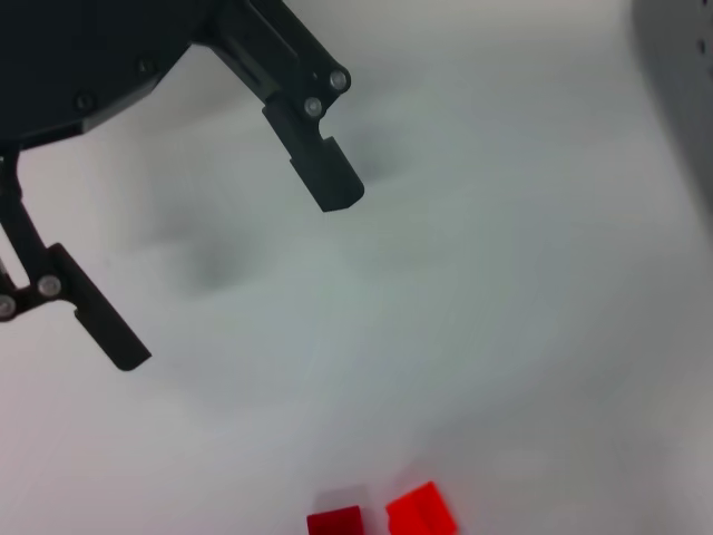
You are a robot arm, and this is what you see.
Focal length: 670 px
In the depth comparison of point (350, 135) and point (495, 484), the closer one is point (495, 484).
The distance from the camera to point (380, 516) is 19.5 centimeters.
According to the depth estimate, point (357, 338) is 21.3 centimeters from the camera.
